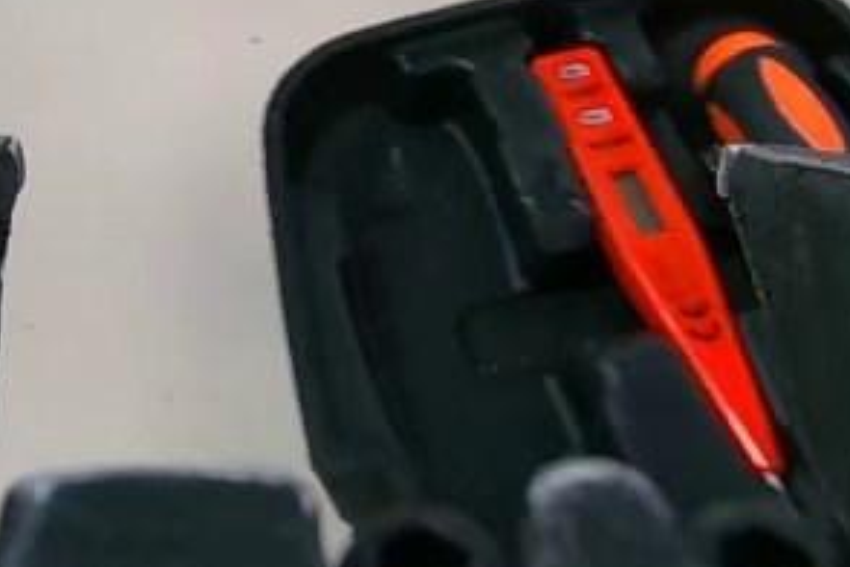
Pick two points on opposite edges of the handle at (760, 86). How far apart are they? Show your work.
True span ~ 2.7 cm
Opposite edges: (696, 81), (826, 93)
Span in pixels = sqrt((826 - 696)**2 + (93 - 81)**2) = 131 px
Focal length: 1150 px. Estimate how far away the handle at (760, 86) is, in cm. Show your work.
Depth = focal length * true span / span in pixels = 1150 * 2.7 / 131 = 23.7 cm
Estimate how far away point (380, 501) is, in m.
0.197
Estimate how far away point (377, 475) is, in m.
0.199
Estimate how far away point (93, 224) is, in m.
0.271
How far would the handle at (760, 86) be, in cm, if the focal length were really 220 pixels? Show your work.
Depth = focal length * true span / span in pixels = 220 * 2.7 / 131 = 4.5 cm
